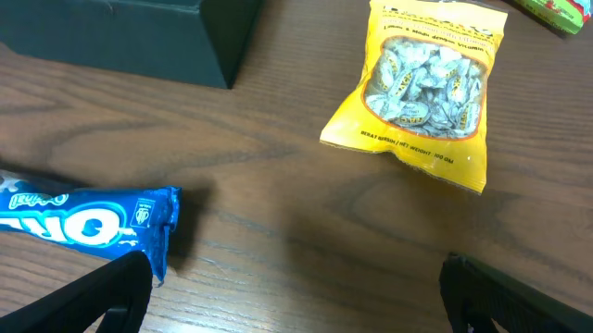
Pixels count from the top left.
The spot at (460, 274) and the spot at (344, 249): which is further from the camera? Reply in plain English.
Of the spot at (460, 274) and the spot at (344, 249), the one sitting further away is the spot at (344, 249).
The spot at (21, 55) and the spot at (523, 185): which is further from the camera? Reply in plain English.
Of the spot at (21, 55) and the spot at (523, 185), the one sitting further away is the spot at (21, 55).
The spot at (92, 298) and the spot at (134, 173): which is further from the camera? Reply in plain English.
Of the spot at (92, 298) and the spot at (134, 173), the one sitting further away is the spot at (134, 173).
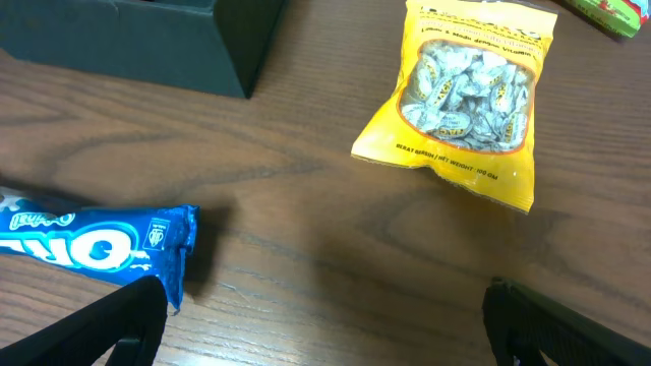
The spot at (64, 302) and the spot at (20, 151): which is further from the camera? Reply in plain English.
Of the spot at (64, 302) and the spot at (20, 151), the one sitting further away is the spot at (20, 151).
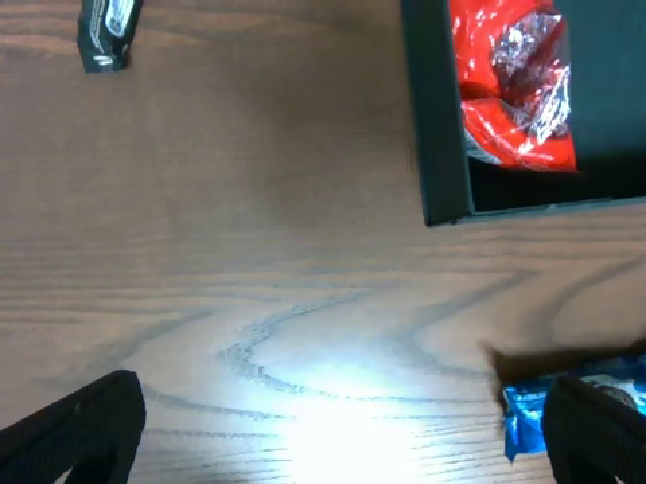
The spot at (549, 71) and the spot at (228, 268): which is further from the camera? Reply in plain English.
Of the spot at (549, 71) and the spot at (228, 268), the one sitting further away is the spot at (228, 268).
